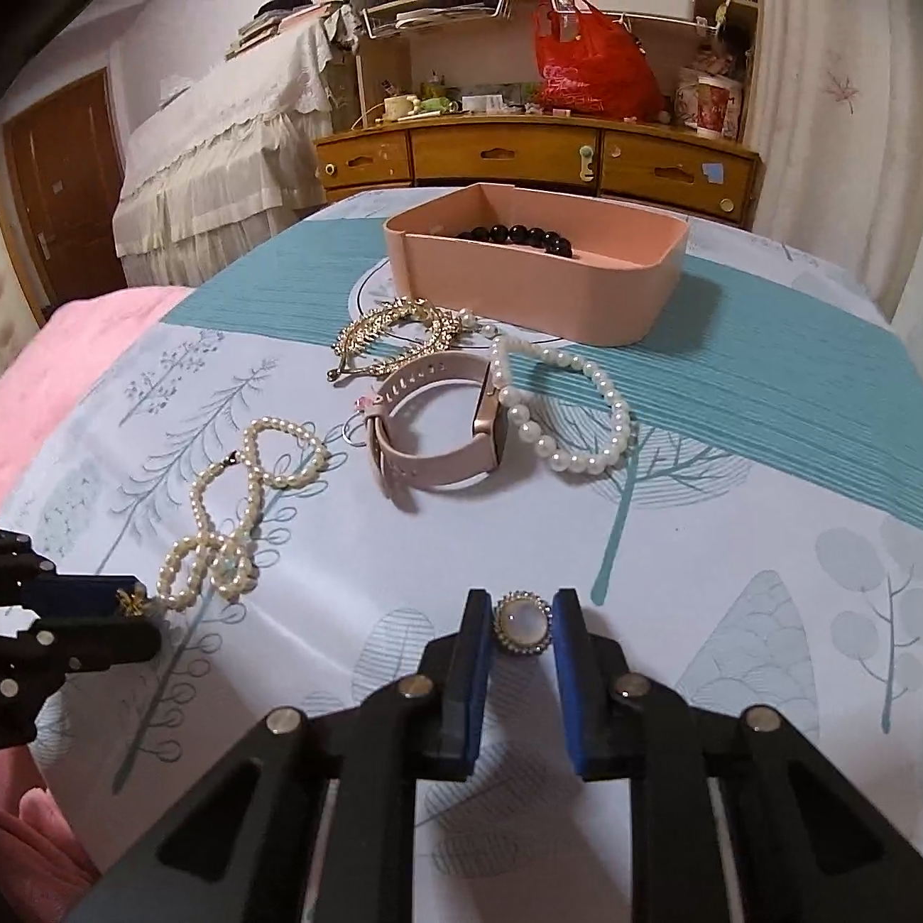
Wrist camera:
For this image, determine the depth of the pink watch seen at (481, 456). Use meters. Roughly 0.151 m.
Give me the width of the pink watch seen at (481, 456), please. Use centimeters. 5.1 cm wide.
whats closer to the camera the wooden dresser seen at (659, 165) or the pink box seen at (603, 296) That's the pink box.
